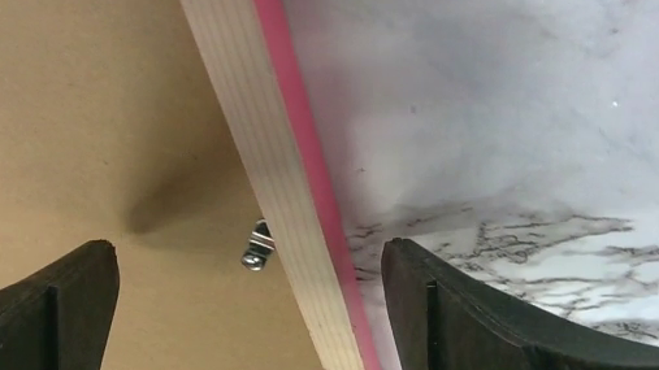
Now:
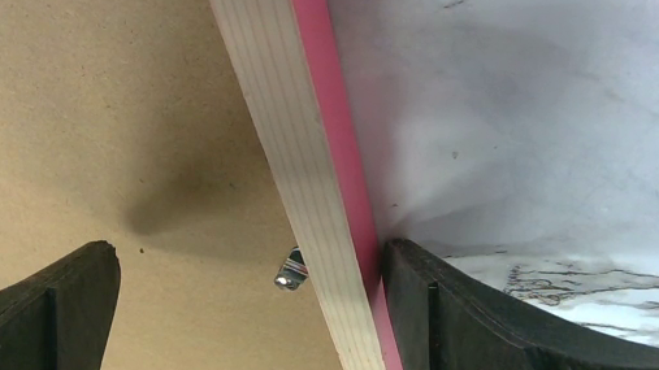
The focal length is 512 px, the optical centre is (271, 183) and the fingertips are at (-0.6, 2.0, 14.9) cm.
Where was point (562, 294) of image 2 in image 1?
[528, 248]
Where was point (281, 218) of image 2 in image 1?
[247, 192]
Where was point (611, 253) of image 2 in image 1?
[567, 198]
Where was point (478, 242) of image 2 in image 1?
[444, 201]
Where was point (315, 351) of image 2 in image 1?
[287, 337]
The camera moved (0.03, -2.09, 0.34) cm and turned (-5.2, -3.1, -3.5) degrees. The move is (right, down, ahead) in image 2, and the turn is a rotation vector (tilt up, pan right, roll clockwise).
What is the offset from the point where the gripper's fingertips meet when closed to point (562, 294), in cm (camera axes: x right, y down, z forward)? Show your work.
Match in image 1: (528, 248)
Lens distortion: small
Without the rotation = (528, 248) rotated by (5.2, 3.1, 3.5) degrees = (558, 219)
Parallax in y = 219 - 294 = -75 px
Pixels from centre = 219 - 183 = 36 px
Depth = (focal length * move down - pixels from centre * move ahead) / parallax = (512 * (-2.09) - 36 * 0.34) / (-75) = (-1070.08 - 12.24) / (-75) = -1082.32 / (-75) = 14.4 cm
Right of the camera = (x - centre x) * depth / focal length = (562 - 271) * 14.4 / 512 = 8.2 cm
Down from the camera = (y - centre y) * depth / focal length = (294 - 183) * 14.4 / 512 = 3.1 cm
From the fingertips = (right, down, depth) - fingertips = (8.2, 3.1, 14.4) - (-0.6, 2.0, 14.9) = (8.8, 1.1, -0.5) cm
Between the fingers? no
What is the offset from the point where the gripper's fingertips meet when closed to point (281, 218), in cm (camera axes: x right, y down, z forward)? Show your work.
Match in image 1: (247, 192)
Lens distortion: small
Without the rotation = (247, 192) rotated by (5.2, 3.1, 3.5) degrees = (276, 145)
Parallax in y = 145 - 218 = -73 px
Pixels from centre = 145 - 183 = -38 px
Depth = (focal length * move down - pixels from centre * move ahead) / parallax = (512 * (-2.09) - (-38) * 0.34) / (-73) = (-1070.08 - (-12.92)) / (-73) = -1057.16 / (-73) = 14.5 cm
Right of the camera = (x - centre x) * depth / focal length = (281 - 271) * 14.5 / 512 = 0.3 cm
Down from the camera = (y - centre y) * depth / focal length = (218 - 183) * 14.5 / 512 = 1.0 cm
From the fingertips = (right, down, depth) - fingertips = (0.3, 1.0, 14.5) - (-0.6, 2.0, 14.9) = (0.9, -1.0, -0.4) cm
Between the fingers? yes
